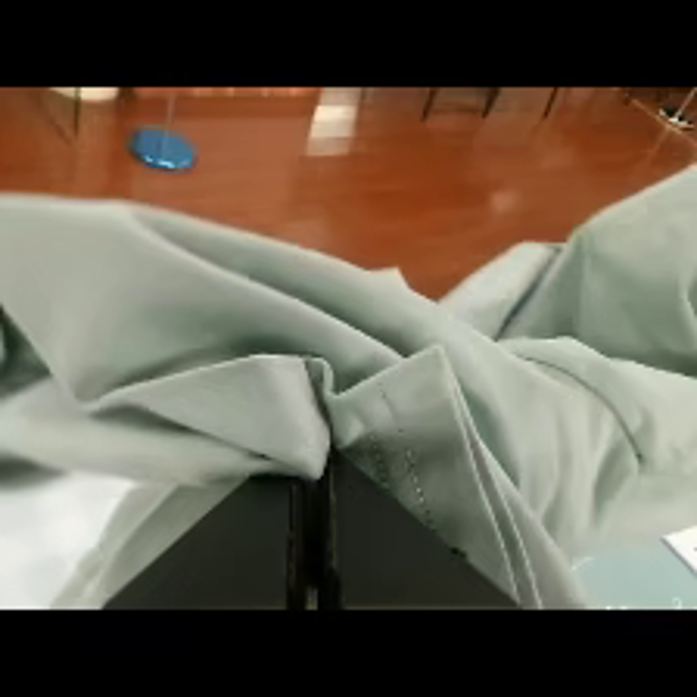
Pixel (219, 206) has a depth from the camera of 118.4 centimetres.
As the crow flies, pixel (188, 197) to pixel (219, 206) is 5.0 centimetres.
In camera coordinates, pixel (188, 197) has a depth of 117.5 centimetres.
